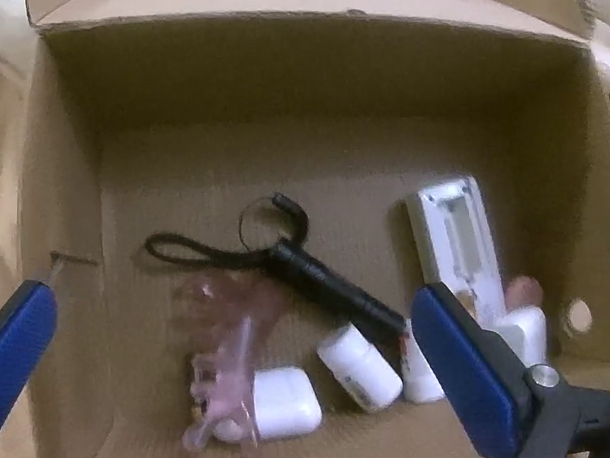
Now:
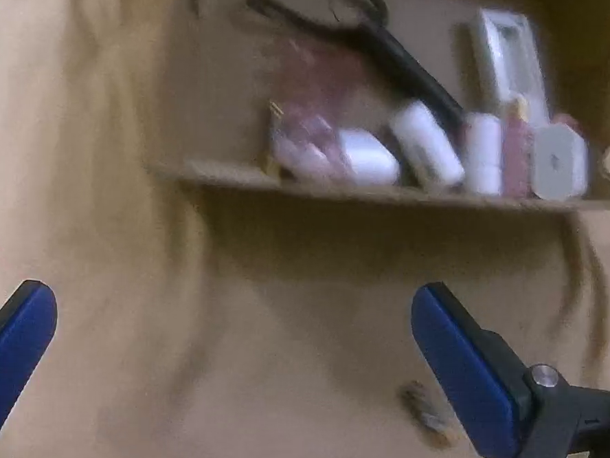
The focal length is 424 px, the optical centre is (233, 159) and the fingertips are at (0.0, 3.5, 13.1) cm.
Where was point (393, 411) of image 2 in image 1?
out of view
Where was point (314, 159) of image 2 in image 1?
[228, 429]
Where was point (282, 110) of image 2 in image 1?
[198, 367]
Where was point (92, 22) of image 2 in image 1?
[5, 252]
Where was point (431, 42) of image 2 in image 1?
[363, 234]
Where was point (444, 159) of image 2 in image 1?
[378, 384]
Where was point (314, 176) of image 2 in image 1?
[231, 442]
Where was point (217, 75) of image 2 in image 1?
[130, 328]
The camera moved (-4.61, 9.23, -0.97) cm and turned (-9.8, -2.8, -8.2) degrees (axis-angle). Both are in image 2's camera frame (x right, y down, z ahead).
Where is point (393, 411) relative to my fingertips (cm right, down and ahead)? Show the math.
Same point in image 1: out of view, so can't triangulate
Estimated depth ≈ 17.8 cm
Right of the camera ≈ 8.2 cm
Down from the camera ≈ 12.9 cm
From the fingertips = (right, down, depth) - fingertips = (8.2, 12.9, 17.8) - (0.0, 3.5, 13.1) = (8.2, 9.4, 4.7) cm
Is that point where the fingertips would close? no
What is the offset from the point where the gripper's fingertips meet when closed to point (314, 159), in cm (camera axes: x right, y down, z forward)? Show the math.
Same point in image 1: (228, 429)
Lens distortion: too large to triangulate
Estimated depth ≈ 19.3 cm
Right of the camera = (x - centre x) · depth / focal length = (314 - 233) · 19.3 / 424 = 3.7 cm
Down from the camera = (y - centre y) · depth / focal length = (159 - 159) · 19.3 / 424 = 0.0 cm
From the fingertips = (right, down, depth) - fingertips = (3.7, 0.0, 19.3) - (0.0, 3.5, 13.1) = (3.7, -3.5, 6.2) cm
Is that point where the fingertips would close? no
